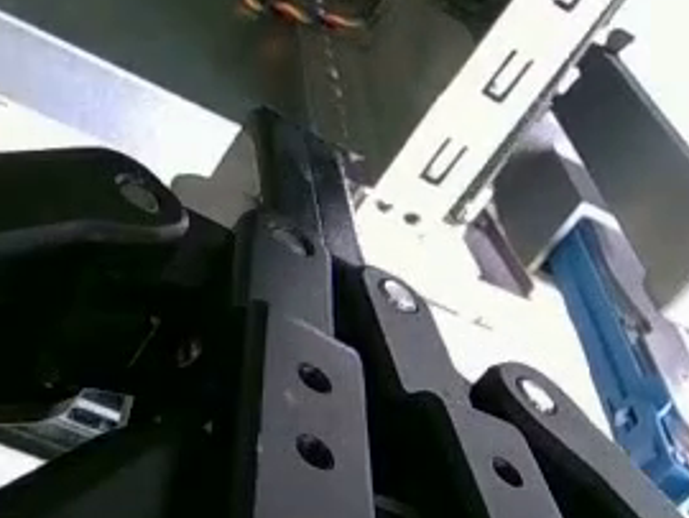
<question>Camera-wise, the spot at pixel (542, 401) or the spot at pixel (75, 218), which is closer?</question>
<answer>The spot at pixel (75, 218).</answer>
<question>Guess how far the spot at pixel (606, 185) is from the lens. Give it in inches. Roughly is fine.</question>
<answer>About 13 inches.</answer>
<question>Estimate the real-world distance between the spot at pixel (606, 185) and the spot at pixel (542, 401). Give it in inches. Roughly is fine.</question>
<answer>About 9 inches.</answer>
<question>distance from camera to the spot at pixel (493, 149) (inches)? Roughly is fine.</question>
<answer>About 8 inches.</answer>
